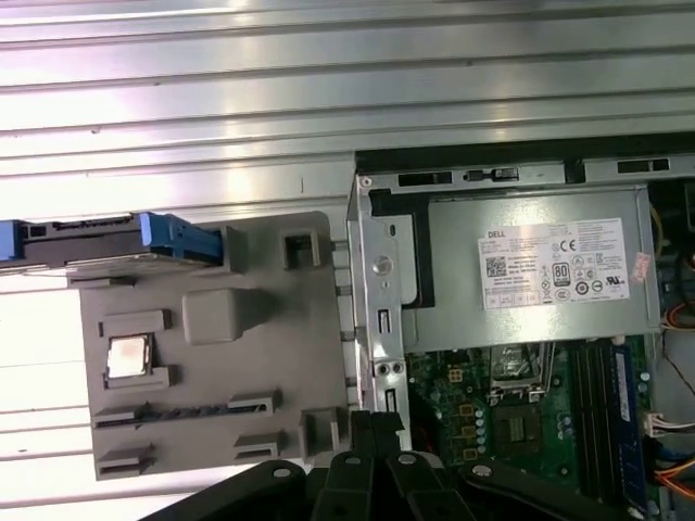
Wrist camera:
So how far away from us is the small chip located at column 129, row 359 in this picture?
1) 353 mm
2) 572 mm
1

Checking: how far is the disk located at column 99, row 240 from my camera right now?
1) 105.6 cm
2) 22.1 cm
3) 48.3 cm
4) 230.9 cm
2

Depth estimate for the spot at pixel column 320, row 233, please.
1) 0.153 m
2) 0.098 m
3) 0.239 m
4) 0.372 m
4

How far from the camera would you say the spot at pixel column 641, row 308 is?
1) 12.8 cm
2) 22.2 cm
2

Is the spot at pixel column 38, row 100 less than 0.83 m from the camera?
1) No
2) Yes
2

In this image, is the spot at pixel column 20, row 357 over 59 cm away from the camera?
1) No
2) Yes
1

